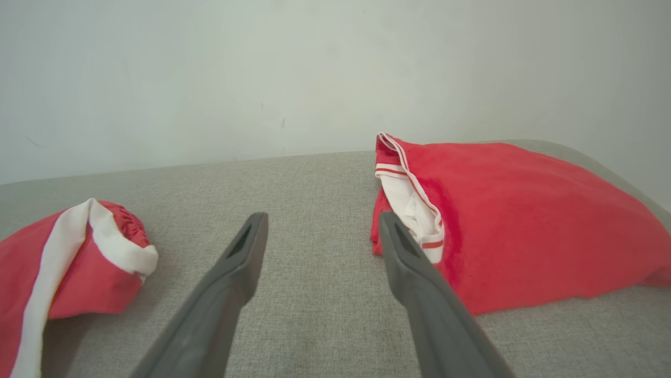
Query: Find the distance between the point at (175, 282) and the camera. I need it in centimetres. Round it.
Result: ~21 cm
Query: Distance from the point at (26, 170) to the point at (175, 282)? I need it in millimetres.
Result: ~705 mm
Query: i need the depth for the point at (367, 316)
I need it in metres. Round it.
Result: ~0.17 m
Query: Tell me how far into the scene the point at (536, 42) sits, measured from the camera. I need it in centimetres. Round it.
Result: ~43 cm
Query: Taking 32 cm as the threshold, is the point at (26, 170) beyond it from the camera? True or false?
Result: true
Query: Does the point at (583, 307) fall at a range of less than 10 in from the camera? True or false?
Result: true
